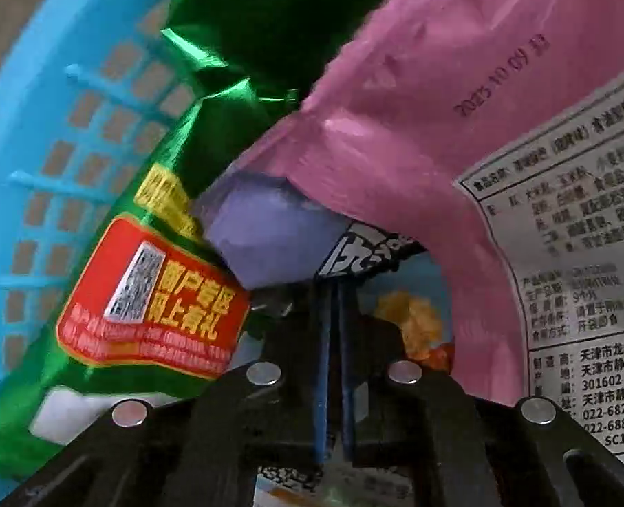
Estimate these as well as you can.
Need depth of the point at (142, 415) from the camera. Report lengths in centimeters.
6.6 centimeters.
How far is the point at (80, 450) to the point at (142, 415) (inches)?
0.5 inches.
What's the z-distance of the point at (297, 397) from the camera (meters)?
0.074 meters.
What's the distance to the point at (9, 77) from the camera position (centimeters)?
5.9 centimeters.
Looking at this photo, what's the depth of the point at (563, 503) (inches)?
1.7 inches.
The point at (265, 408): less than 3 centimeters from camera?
No.
